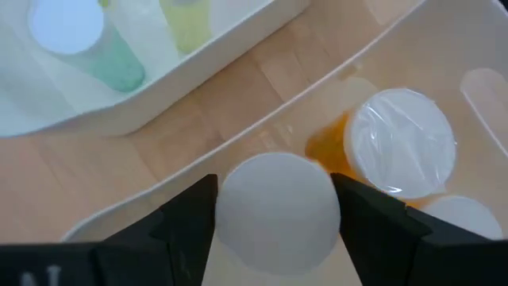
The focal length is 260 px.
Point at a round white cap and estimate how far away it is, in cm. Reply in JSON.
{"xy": [278, 217], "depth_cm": 8.8}
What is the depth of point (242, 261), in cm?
8.7
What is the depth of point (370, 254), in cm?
7.8
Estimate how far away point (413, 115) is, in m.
0.104
